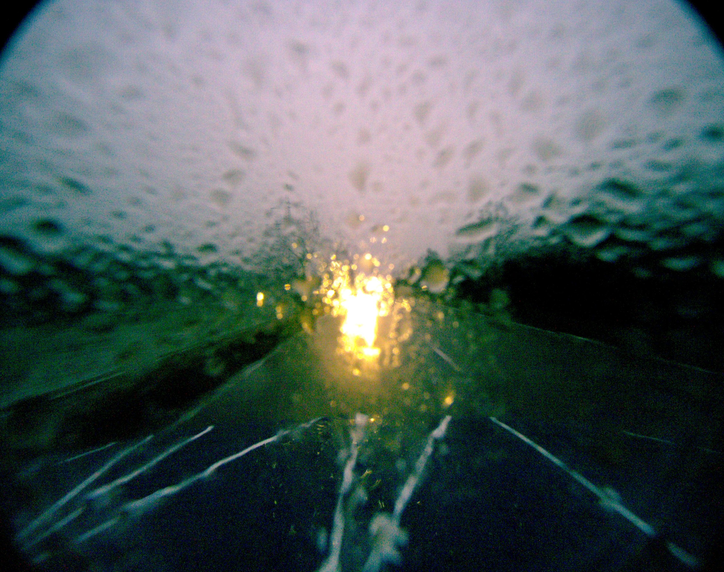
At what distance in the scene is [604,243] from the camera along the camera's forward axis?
38.1 feet

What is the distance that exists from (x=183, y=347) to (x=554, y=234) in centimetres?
2678

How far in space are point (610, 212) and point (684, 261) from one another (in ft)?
12.3

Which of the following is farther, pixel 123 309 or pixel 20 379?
pixel 123 309

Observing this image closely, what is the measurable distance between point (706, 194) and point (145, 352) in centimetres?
3168

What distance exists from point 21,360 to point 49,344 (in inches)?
283

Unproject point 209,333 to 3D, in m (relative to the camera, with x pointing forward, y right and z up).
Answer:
(26.03, -15.70, -4.55)

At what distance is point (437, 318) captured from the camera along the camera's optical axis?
12.3 meters

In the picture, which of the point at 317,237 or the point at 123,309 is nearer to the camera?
the point at 317,237

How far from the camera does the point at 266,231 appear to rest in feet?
79.1

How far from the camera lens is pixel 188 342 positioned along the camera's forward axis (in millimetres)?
21841

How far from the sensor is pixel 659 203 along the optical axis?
11.3 metres

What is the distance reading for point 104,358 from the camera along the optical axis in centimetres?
1703

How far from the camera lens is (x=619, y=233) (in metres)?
11.5

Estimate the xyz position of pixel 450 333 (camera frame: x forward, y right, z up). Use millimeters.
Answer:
(8592, 2940, -1506)

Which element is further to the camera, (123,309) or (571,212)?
(123,309)

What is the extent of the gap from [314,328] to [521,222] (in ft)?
94.7

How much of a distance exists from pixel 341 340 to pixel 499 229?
29.2m

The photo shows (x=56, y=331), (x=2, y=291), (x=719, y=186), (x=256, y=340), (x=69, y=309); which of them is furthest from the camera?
(x=2, y=291)

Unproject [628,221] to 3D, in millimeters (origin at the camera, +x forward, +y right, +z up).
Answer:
(11225, 11692, 2987)

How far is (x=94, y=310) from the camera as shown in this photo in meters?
48.8

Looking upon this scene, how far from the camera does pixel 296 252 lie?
25765 millimetres

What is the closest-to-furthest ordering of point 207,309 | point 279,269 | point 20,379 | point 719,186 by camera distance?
1. point 719,186
2. point 20,379
3. point 279,269
4. point 207,309
